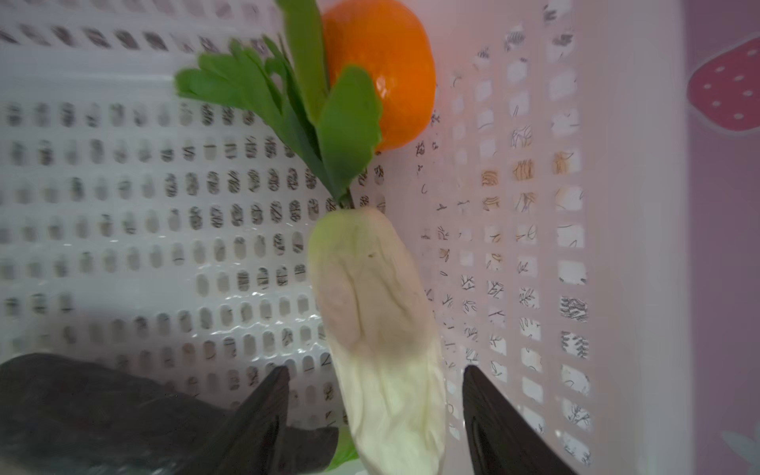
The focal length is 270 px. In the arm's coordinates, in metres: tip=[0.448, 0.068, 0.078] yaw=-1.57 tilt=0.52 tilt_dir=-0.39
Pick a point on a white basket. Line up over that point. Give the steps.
White basket: at (531, 200)
Where the gripper would land: (364, 361)
Error right in the picture ~ 0.051 m
Error up in the picture ~ 0.060 m
Picture right, in the arm's axes = (cos(yaw), sin(yaw)) = (cos(-1.57), sin(-1.57)) = (0.001, -1.000)
Picture up, in the arm's axes = (-sin(yaw), cos(yaw)) = (1.000, 0.001)
Move = error right * picture right + error up * picture up = 0.051 * (0.001, -1.000) + 0.060 * (1.000, 0.001) = (0.060, -0.051) m
Goal = tip + move = (0.448, 0.068) + (0.060, -0.051) = (0.508, 0.017) m
Distance to move = sqrt(0.060**2 + (-0.051)**2) = 0.079 m
Lined up before the move (within 0.02 m)? 0.079 >= 0.02, so no
